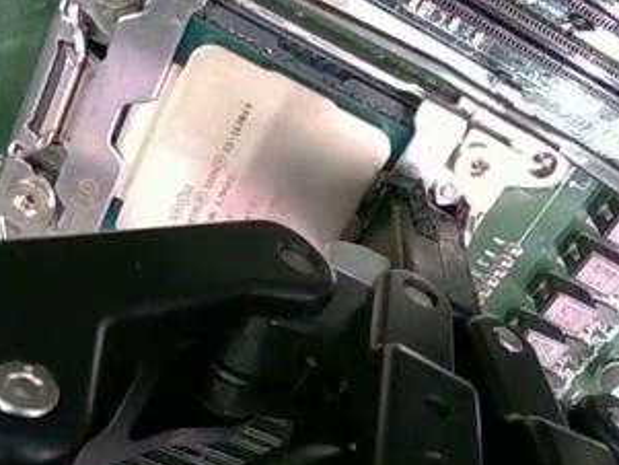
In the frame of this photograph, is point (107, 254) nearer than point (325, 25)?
Yes

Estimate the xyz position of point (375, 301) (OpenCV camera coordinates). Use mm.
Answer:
(9, 10, 114)

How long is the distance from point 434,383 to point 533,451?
0.048ft

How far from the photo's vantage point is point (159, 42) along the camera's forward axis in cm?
14.1

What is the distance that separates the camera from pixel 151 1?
0.14 meters

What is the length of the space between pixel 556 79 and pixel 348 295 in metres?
0.06

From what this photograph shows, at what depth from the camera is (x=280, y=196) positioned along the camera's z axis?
15.3 centimetres

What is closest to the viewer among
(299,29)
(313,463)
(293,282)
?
(313,463)

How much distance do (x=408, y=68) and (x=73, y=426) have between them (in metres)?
0.10

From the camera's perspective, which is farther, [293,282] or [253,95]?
[253,95]

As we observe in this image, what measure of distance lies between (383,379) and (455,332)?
3.5 centimetres

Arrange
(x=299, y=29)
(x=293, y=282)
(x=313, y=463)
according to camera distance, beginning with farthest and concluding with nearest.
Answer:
(x=299, y=29), (x=293, y=282), (x=313, y=463)

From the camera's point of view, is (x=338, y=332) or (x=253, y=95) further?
(x=253, y=95)

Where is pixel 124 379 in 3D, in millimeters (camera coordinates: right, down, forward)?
(-22, 17, 96)

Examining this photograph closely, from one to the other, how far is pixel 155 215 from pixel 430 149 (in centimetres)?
5.3

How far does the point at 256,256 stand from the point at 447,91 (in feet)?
0.19

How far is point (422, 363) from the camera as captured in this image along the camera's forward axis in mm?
98

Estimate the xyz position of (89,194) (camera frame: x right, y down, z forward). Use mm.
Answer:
(-41, -7, 155)

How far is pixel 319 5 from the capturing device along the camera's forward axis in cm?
14.2

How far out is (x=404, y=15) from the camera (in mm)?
142

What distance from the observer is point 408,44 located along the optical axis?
0.14 m

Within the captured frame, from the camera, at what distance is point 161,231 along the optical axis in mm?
104

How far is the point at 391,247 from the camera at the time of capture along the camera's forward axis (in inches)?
5.45
